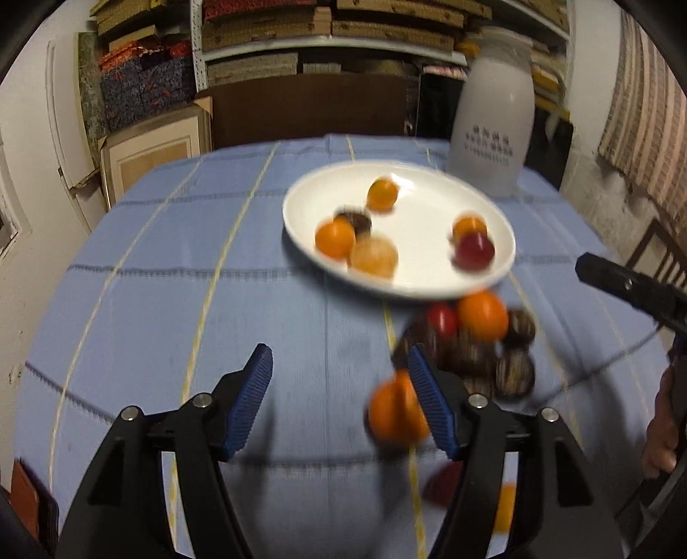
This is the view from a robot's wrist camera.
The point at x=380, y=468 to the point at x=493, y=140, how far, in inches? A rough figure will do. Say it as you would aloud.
seventeen inches
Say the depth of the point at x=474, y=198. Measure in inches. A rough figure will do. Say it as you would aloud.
twelve inches
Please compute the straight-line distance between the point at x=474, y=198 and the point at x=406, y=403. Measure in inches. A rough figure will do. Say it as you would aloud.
eleven inches
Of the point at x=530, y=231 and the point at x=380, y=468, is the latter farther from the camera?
nope
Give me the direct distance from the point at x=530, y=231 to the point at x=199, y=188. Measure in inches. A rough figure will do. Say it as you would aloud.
twenty-one inches
